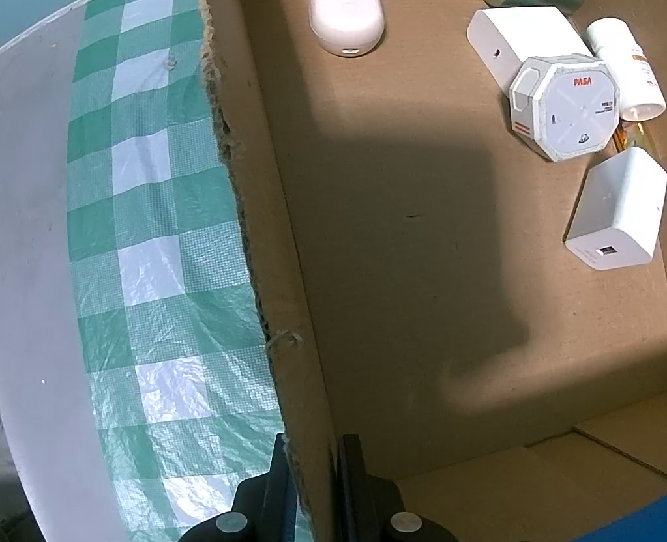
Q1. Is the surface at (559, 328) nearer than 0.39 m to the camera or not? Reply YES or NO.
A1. YES

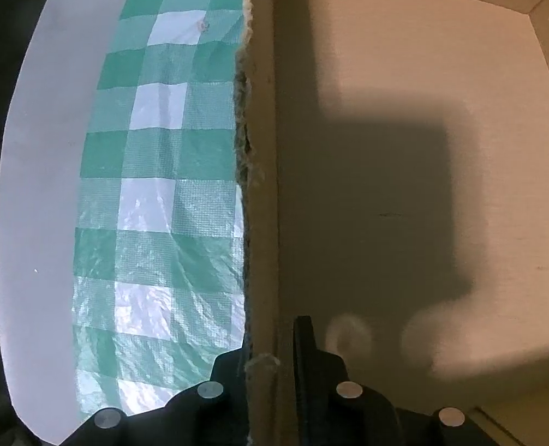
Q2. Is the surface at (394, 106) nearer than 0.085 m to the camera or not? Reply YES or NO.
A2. NO

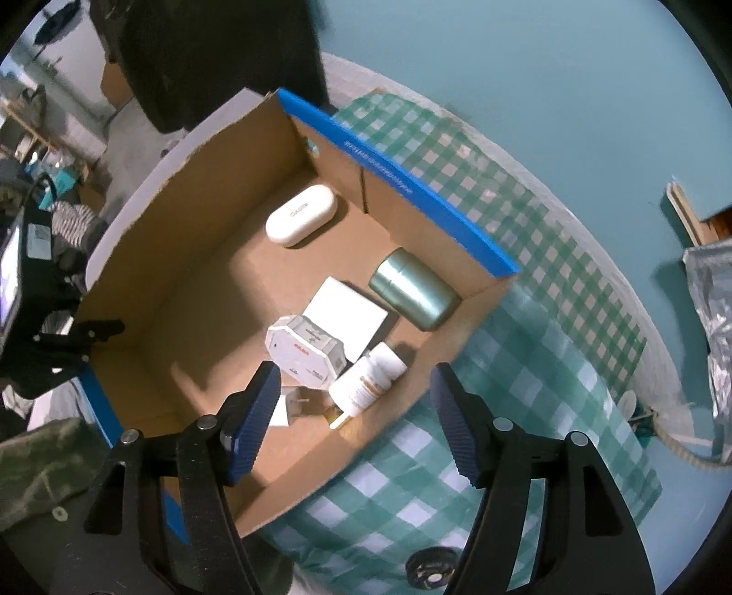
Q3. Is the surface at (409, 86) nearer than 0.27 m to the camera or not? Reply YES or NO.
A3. NO

